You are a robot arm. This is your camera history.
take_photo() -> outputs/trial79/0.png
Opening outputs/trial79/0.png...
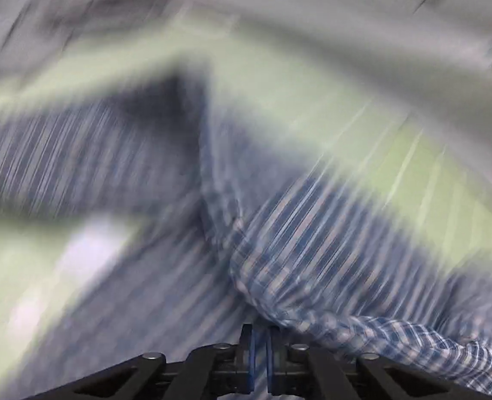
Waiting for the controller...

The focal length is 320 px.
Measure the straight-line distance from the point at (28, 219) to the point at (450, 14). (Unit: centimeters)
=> Straight line: 46.2 centimeters.
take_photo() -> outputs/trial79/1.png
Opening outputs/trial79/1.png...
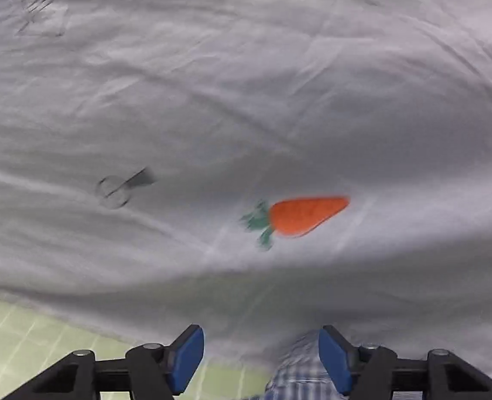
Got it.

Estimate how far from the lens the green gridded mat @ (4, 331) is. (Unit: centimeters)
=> I'd say 23.6 centimeters.
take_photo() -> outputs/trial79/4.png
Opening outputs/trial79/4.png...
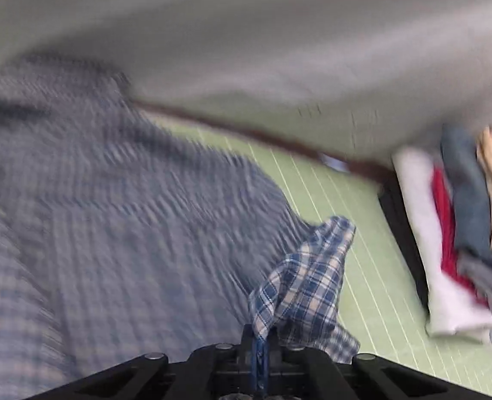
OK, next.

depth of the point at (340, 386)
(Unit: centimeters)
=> I'd say 6.7 centimeters.
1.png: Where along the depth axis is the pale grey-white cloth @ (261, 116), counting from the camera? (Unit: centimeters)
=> It's 22.4 centimeters away.
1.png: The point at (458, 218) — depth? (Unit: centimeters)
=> The depth is 22.2 centimeters.
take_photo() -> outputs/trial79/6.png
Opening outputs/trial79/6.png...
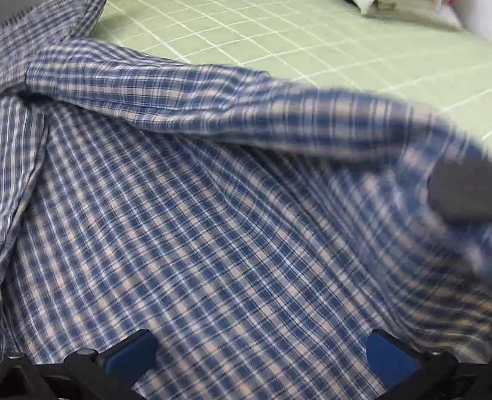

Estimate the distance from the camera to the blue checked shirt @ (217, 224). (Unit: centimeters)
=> Approximately 16.6 centimeters.
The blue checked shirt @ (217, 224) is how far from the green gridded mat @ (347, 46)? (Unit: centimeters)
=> About 26.2 centimeters.
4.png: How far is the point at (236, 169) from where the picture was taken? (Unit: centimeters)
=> That's 34.4 centimeters.
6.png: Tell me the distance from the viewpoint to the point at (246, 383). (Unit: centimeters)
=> Looks like 11.9 centimeters.
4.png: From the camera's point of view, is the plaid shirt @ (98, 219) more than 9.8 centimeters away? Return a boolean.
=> true
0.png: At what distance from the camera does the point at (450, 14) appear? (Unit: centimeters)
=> It's about 27.1 centimeters away.
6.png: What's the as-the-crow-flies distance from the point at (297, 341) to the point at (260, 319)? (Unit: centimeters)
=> Around 2.0 centimeters.
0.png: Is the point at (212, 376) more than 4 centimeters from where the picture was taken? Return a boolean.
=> true
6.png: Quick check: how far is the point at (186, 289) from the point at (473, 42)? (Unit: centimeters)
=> Straight line: 61.9 centimeters.
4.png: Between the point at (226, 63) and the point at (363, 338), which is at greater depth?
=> The point at (226, 63), it's more distant.
